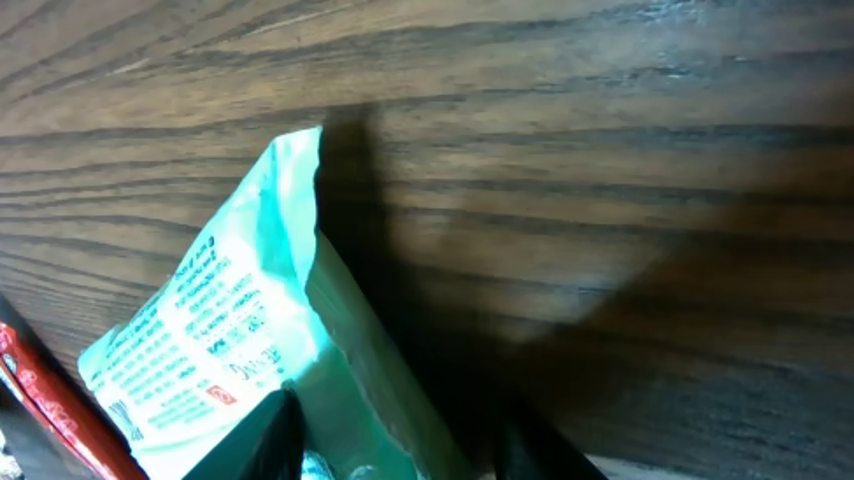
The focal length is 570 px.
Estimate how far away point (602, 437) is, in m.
0.088
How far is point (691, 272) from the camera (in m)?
0.069
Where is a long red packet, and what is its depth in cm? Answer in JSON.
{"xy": [37, 386], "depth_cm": 20.7}
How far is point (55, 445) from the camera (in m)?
0.274
